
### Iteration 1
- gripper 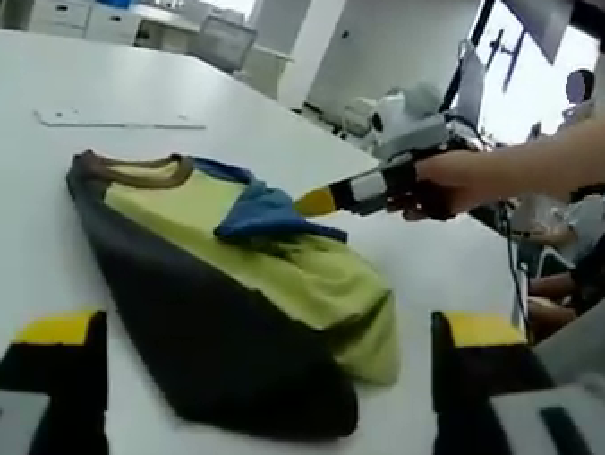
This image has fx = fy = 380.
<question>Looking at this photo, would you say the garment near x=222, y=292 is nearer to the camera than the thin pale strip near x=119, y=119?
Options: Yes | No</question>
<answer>Yes</answer>

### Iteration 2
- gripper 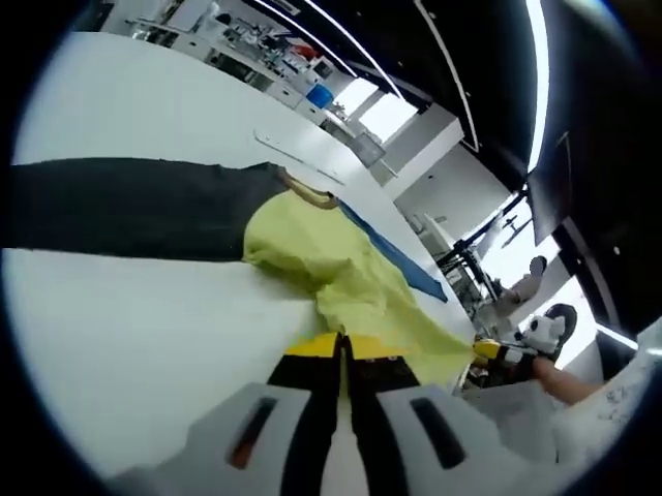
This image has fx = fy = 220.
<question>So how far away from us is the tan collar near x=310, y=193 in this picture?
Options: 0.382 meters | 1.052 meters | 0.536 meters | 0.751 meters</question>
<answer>0.382 meters</answer>
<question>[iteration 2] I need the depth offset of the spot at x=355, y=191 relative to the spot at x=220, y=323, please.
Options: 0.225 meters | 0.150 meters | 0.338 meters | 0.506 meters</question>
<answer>0.506 meters</answer>
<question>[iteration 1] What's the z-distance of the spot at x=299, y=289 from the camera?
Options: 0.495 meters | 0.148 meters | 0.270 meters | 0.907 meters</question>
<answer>0.270 meters</answer>
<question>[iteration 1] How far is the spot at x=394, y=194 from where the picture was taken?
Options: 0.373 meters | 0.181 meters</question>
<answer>0.373 meters</answer>
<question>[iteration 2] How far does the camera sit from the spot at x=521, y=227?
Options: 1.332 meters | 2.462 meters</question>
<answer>1.332 meters</answer>
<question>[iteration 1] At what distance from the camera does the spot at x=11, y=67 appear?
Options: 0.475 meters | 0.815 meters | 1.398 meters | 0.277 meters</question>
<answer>0.475 meters</answer>
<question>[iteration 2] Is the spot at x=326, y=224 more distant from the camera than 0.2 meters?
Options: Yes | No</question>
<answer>Yes</answer>
